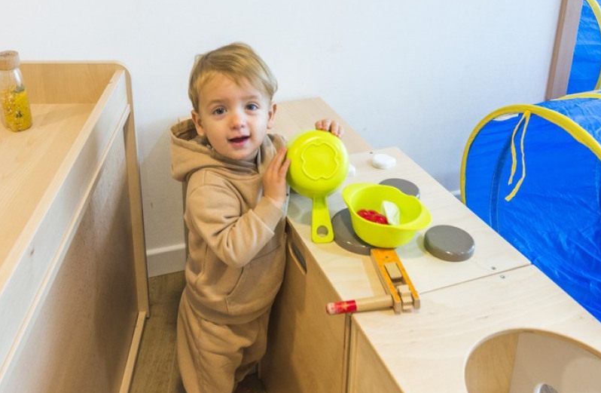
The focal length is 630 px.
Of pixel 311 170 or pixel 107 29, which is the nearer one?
pixel 311 170

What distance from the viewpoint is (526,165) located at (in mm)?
1699

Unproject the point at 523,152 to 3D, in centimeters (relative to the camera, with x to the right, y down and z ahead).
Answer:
(59, -12, 166)

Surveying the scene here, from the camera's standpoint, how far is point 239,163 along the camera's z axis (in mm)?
1070

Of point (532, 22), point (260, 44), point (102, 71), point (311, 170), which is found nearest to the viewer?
point (311, 170)

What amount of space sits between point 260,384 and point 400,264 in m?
0.69

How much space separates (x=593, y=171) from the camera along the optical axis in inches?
59.7

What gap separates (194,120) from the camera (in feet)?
3.54

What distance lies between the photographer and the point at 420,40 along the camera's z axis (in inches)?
71.9

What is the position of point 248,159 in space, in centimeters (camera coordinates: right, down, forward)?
(-9, -6, 108)

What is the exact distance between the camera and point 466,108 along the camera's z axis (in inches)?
79.1

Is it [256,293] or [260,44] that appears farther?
[260,44]

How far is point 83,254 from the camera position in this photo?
1090mm

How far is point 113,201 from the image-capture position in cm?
133

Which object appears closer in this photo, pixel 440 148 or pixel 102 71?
pixel 102 71

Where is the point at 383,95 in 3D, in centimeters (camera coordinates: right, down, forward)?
(25, -30, 186)

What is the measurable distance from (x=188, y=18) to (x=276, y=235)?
72 centimetres

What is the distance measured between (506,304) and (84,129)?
724mm

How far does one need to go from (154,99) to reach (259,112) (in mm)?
642

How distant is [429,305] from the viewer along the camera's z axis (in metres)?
0.88

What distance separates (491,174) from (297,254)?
3.02 feet

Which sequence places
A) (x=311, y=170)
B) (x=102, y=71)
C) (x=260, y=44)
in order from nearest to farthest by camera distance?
(x=311, y=170) → (x=102, y=71) → (x=260, y=44)

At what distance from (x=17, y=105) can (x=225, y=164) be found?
466 millimetres
